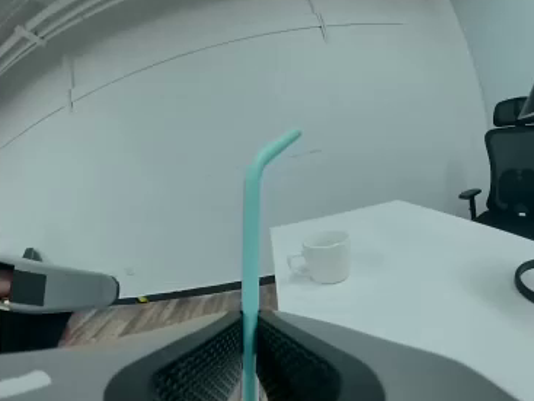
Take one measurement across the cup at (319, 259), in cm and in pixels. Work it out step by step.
Real size ≈ 10.0 cm
Edges: (319, 234), (319, 282)
Size in the image = 282 - 234 = 48 px
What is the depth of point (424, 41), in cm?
145.4
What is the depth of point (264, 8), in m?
1.48
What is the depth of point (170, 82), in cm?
159.0
